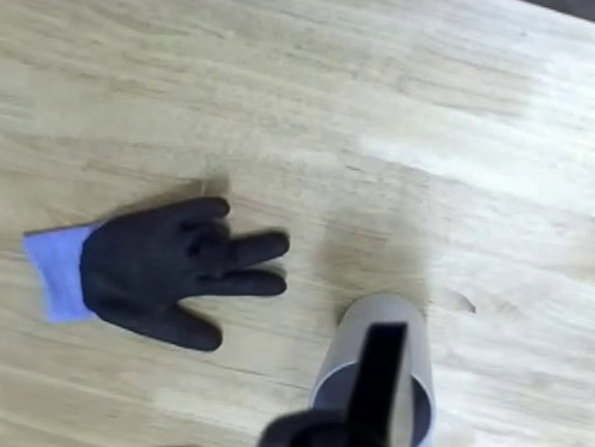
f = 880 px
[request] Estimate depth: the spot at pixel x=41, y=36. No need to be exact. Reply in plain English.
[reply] 668 millimeters or so.
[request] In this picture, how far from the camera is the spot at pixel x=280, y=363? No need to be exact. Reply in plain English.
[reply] Depth: 723 millimeters.
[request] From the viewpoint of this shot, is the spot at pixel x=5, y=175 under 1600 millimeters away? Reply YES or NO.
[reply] YES
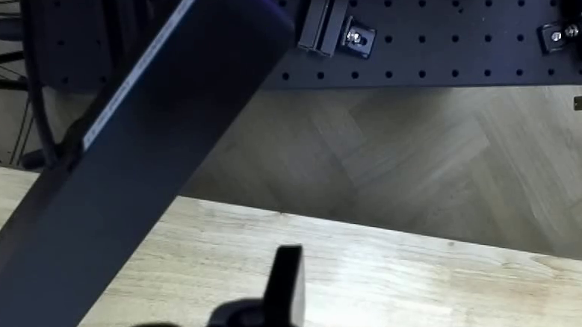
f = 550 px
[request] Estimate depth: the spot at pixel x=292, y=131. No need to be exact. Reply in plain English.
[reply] 1405 millimeters or so.
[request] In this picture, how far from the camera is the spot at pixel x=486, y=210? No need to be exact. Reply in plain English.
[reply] Depth: 1424 millimeters.
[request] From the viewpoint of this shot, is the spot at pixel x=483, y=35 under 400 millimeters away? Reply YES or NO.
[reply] NO
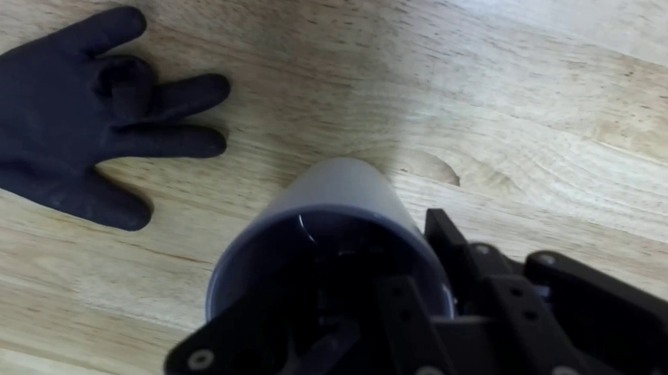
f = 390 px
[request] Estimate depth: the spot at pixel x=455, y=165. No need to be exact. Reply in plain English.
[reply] 246 millimeters or so.
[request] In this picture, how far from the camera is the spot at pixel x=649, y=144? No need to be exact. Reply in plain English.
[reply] Depth: 240 millimeters.
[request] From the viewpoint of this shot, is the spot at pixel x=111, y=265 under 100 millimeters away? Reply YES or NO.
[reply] NO
